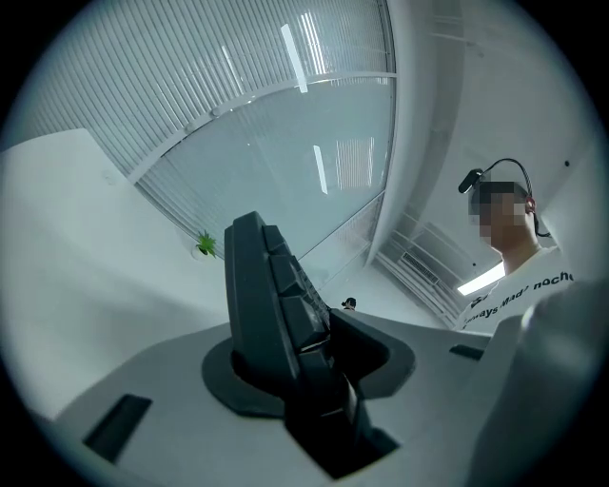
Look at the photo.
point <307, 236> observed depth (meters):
1.091
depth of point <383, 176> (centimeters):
121.6
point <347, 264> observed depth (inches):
87.7
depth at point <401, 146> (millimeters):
1034
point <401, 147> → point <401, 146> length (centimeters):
1.7
